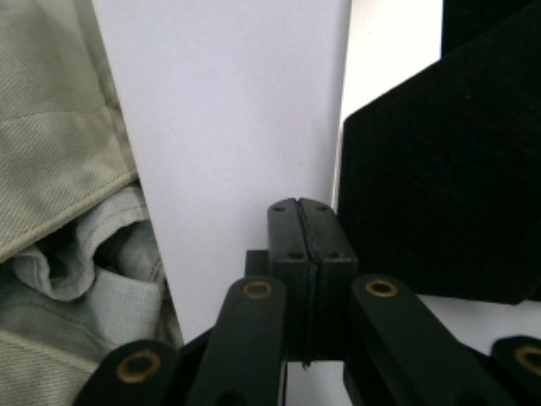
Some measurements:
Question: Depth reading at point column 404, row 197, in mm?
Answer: 104 mm

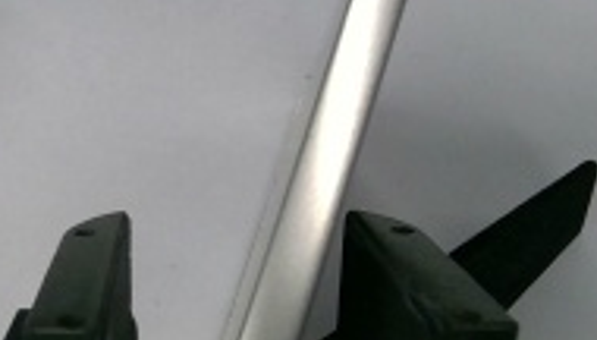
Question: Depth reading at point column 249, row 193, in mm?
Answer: 236 mm

